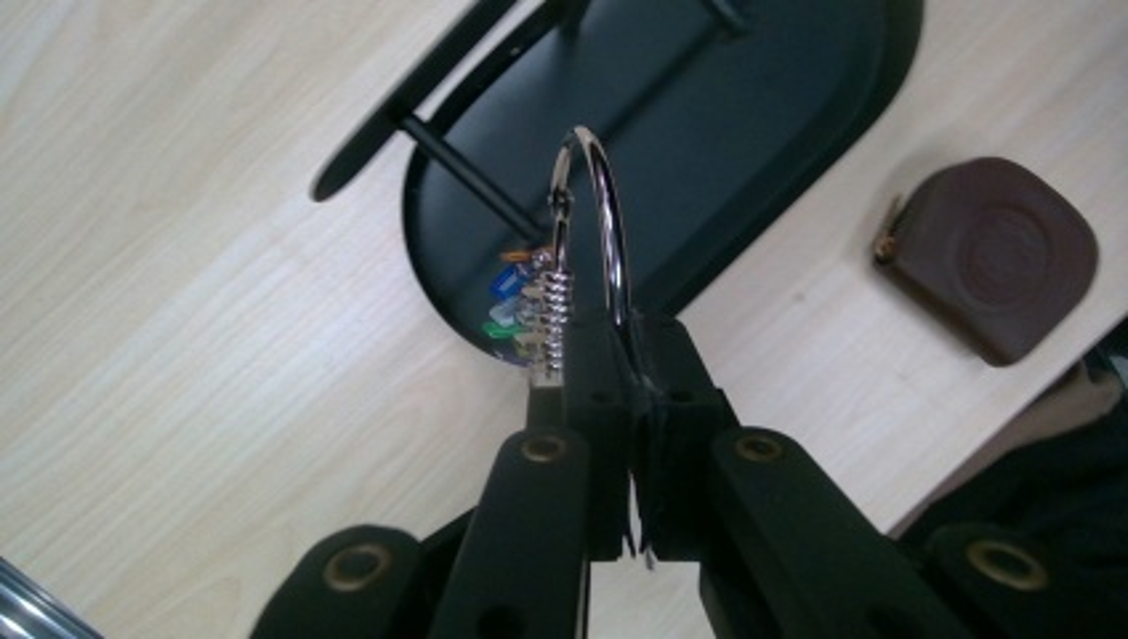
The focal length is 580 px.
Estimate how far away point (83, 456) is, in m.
0.297
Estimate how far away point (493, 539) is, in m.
0.057
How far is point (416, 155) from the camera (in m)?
0.289
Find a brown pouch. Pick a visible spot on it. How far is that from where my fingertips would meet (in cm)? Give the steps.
Where the fingertips would meet: at (613, 358), depth: about 11.4 cm
Brown pouch: at (985, 246), depth: about 30.5 cm
Forward = object depth - fingertip depth = 30.5 - 11.4 = 19.1 cm
Right of the fingertips: about 21.5 cm
Down from the fingertips: about -4.7 cm
Straight-line distance = sqrt(forward^2 + right^2 + down^2) = sqrt(19.1^2 + 21.5^2 + (-4.7)^2) = 29.1 cm
